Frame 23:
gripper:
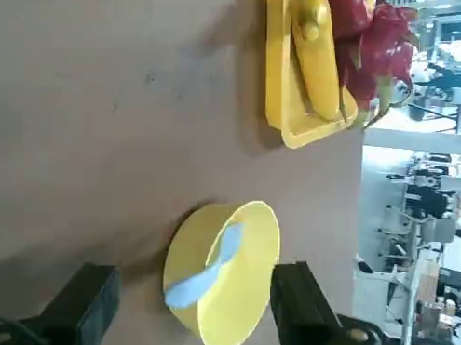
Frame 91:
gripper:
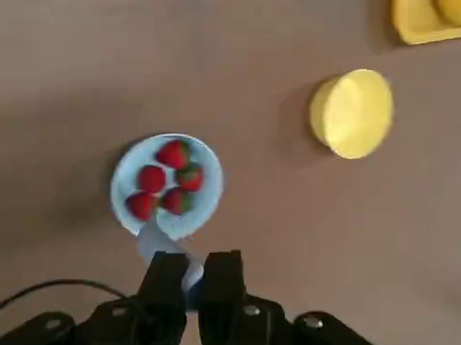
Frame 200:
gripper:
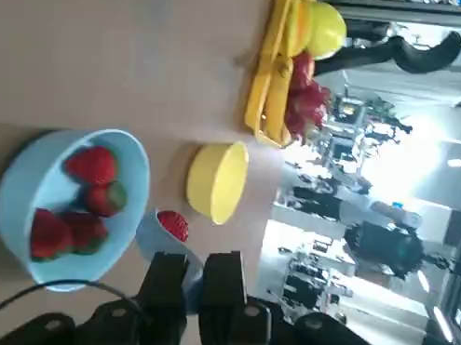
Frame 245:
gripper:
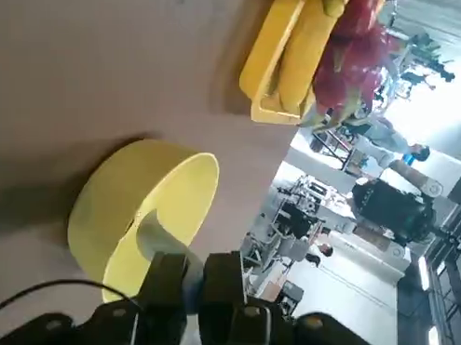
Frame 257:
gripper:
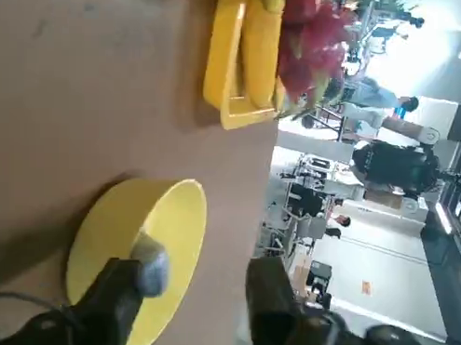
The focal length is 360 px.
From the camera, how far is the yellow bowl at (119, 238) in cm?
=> roughly 20.1 cm
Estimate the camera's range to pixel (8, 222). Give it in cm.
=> roughly 16.9 cm
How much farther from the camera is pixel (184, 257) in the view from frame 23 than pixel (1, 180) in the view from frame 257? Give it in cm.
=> 9.8 cm
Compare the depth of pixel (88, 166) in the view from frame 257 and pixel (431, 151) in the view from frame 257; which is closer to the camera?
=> pixel (88, 166) in the view from frame 257
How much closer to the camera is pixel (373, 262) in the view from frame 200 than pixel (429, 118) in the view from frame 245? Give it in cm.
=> 320.6 cm
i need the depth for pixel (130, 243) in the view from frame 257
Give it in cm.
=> roughly 19.6 cm
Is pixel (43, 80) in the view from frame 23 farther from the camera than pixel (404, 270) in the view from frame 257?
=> no
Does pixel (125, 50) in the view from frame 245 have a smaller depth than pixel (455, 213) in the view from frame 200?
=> yes
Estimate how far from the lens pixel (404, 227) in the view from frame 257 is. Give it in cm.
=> roughly 670.3 cm
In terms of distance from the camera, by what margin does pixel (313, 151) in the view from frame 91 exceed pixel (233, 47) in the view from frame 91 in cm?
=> roughly 9.9 cm
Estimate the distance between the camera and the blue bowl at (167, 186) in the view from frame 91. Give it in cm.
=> roughly 41.2 cm
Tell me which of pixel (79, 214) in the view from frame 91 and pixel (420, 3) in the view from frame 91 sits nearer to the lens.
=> pixel (79, 214) in the view from frame 91
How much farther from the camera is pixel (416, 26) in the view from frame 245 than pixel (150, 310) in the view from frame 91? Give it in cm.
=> 523.5 cm
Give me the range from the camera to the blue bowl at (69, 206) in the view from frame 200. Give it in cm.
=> roughly 28.0 cm
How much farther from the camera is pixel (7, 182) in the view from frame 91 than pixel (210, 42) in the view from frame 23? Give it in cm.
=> 6.3 cm
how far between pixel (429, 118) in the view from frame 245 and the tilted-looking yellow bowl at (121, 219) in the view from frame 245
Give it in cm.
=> roughly 629.7 cm
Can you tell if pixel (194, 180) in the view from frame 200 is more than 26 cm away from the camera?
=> yes
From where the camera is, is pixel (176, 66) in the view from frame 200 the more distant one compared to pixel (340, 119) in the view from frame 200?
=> no
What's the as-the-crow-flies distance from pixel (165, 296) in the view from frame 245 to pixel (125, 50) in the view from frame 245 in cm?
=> roughly 13.5 cm
